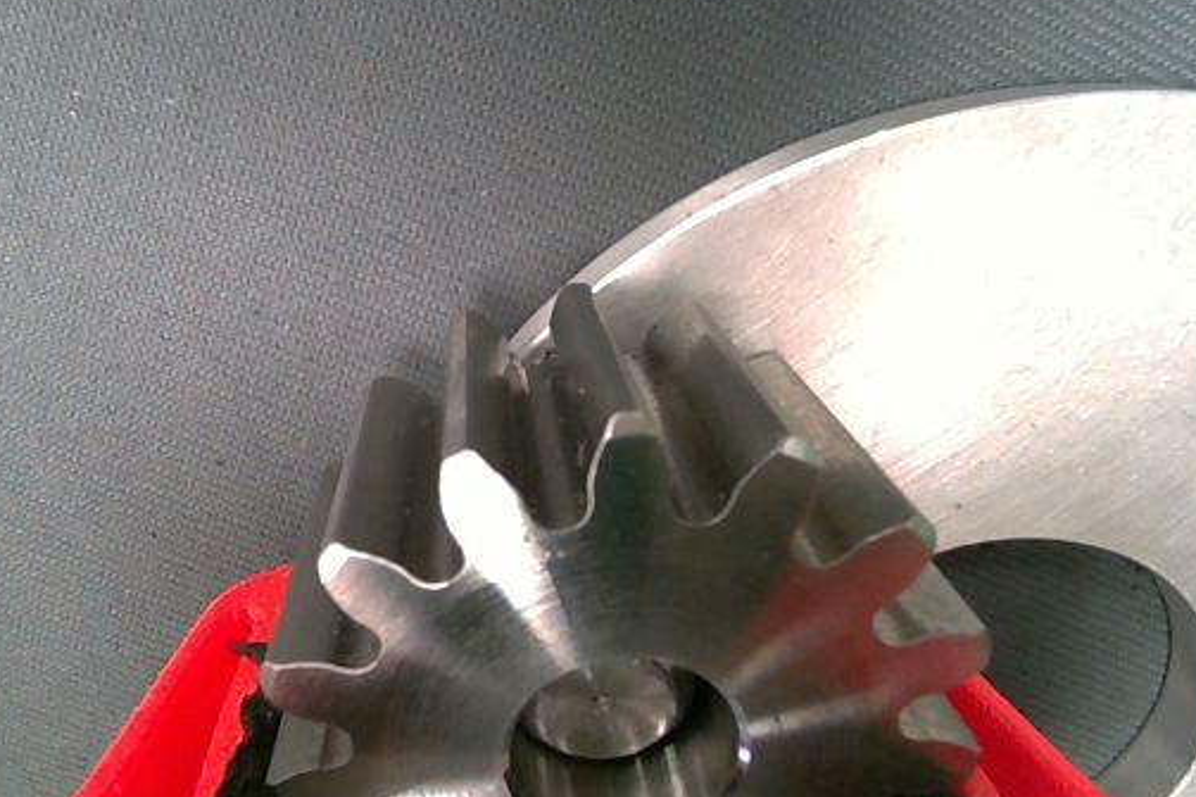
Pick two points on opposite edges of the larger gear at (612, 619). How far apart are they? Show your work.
Physical size ≈ 5.0 cm
Opposite edges: (284, 619), (976, 619)
Apparent size = 976 - 284 = 692 px
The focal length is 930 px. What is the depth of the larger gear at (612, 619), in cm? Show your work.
Distance = focal length × physical size / apparent size = 930 × 5.0 / 692 = 6.7 cm
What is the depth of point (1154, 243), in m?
0.083
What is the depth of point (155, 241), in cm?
8.9
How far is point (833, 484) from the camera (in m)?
0.066
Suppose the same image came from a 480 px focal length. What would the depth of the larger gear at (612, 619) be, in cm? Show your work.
Distance = focal length × physical size / apparent size = 480 × 5.0 / 692 = 3.5 cm
